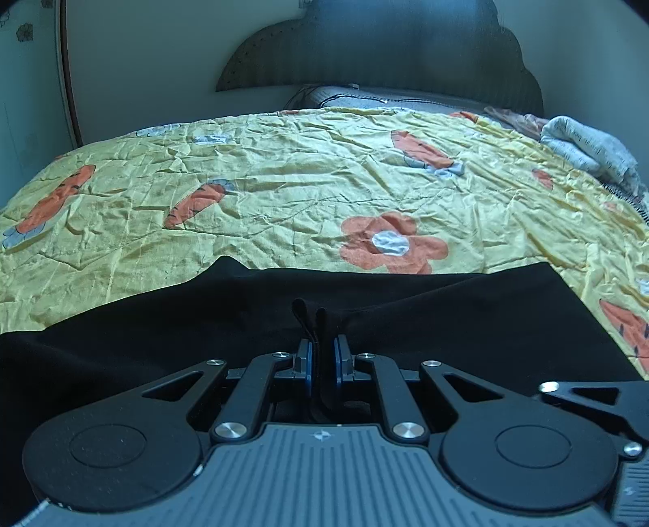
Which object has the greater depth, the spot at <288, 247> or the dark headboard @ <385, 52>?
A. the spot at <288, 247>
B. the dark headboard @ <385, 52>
B
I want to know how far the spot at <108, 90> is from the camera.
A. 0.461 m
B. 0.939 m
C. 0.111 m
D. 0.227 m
B
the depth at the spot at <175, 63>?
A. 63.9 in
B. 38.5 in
B
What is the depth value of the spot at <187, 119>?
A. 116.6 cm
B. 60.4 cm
A
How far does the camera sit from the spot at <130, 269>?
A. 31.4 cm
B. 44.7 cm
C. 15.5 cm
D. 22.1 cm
D
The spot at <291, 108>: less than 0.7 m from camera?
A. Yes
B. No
B
